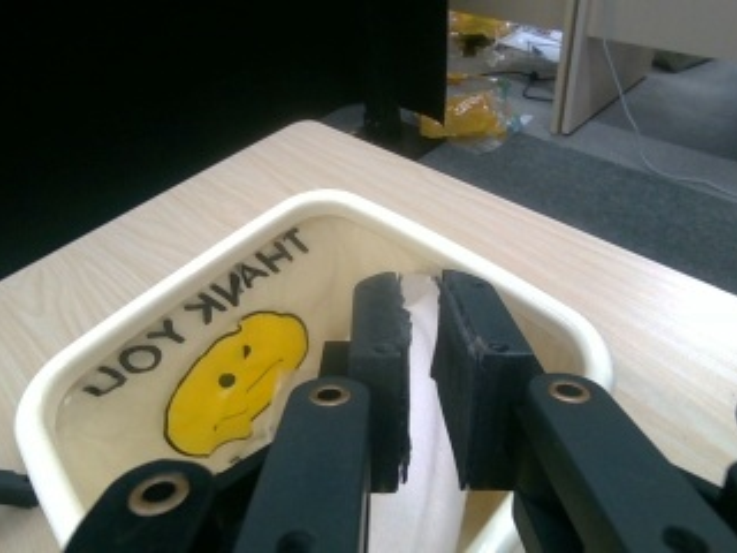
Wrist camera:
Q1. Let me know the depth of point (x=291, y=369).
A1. About 27.6 cm.

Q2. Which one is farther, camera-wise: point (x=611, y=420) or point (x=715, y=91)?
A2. Point (x=715, y=91).

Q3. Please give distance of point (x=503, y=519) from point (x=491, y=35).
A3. About 246.8 cm.

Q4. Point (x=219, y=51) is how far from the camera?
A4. About 118.1 cm.

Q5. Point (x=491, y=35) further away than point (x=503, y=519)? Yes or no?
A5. Yes.

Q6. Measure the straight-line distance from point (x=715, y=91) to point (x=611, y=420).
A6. About 217.4 cm.

